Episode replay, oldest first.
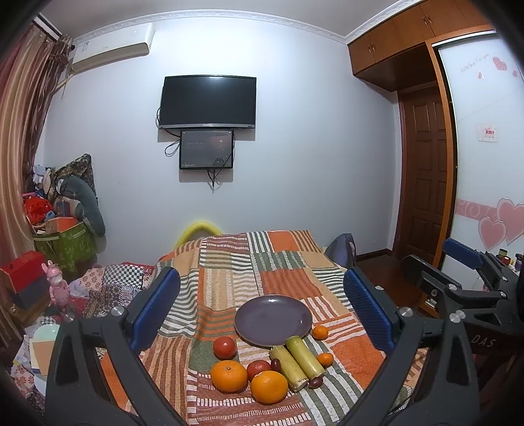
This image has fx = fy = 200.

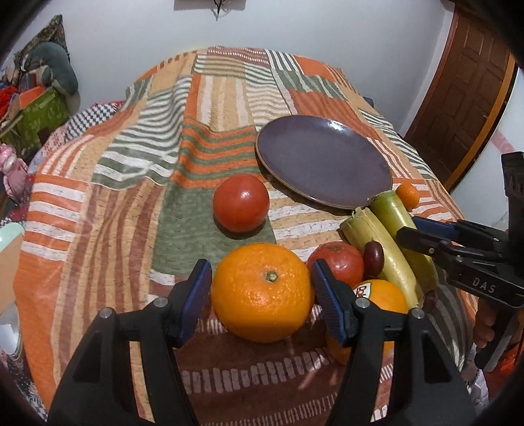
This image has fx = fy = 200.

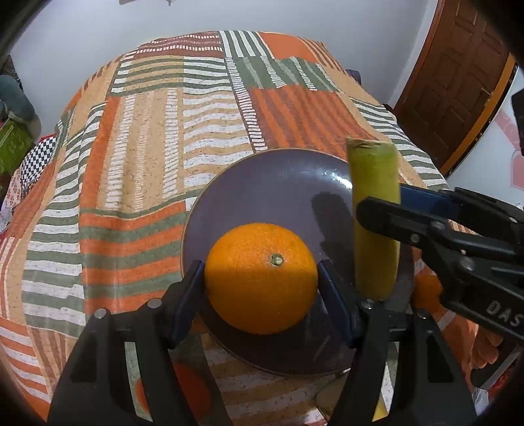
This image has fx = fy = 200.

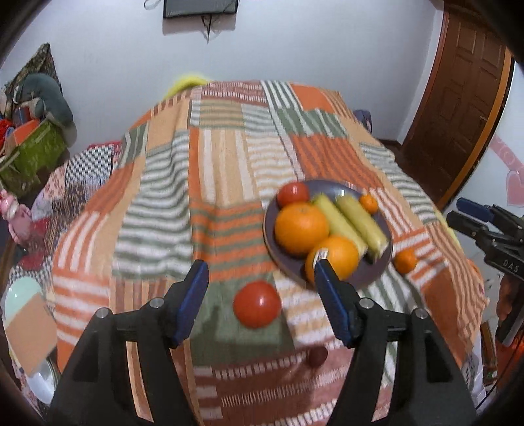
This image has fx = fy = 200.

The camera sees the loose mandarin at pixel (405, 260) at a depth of 22.3 centimeters.
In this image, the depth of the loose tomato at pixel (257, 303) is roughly 17.7 centimeters.
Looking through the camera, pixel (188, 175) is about 29.1 centimeters away.
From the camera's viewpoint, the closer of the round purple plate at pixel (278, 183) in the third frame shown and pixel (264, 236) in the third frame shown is pixel (264, 236) in the third frame shown.
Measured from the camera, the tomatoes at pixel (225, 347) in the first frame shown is 33.6 centimeters away.
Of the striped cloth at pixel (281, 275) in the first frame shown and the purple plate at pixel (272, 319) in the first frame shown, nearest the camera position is the purple plate.
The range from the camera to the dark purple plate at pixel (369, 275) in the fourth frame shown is 22.5 centimeters.
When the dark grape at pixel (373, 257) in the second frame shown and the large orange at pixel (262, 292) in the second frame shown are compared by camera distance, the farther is the dark grape.
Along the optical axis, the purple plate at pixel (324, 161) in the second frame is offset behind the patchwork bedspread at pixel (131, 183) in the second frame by 6.2 centimeters.
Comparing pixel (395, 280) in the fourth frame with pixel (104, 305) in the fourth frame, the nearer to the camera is pixel (104, 305) in the fourth frame.
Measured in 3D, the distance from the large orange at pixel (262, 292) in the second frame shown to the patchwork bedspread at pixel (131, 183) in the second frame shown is 18.7 centimeters.
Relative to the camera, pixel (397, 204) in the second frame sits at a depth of 16.5 centimeters.
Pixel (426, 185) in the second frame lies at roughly 27.4 centimeters from the camera.
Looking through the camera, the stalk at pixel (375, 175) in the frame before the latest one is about 9.7 centimeters away.
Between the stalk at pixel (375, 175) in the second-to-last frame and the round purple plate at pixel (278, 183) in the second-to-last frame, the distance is 9.3 centimeters.
